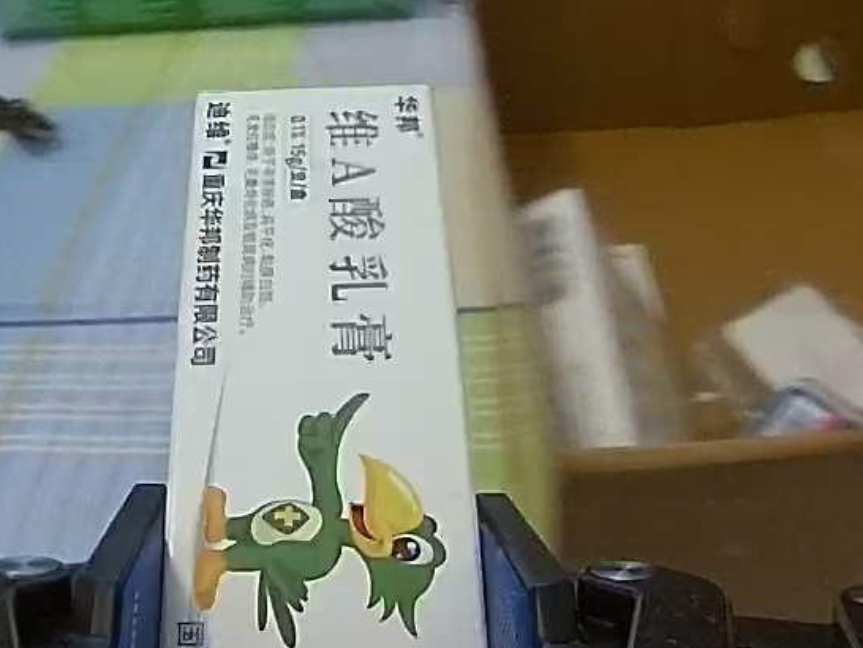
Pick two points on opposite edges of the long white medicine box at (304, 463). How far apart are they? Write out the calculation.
Physical size ≈ 3.4 cm
Edges: (170, 469), (472, 457)
Apparent size = √((472 − 170)² + (469 − 457)²) = 302 px
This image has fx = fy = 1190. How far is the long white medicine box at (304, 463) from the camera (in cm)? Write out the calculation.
Distance from the camera = focal length × physical size / apparent size = 1190 × 3.4 / 302 = 13.4 cm
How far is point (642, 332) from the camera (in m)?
0.339
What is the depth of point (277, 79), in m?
0.649
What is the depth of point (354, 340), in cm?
14.4
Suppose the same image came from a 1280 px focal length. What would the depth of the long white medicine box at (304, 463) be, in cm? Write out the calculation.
Distance from the camera = focal length × physical size / apparent size = 1280 × 3.4 / 302 = 14.4 cm
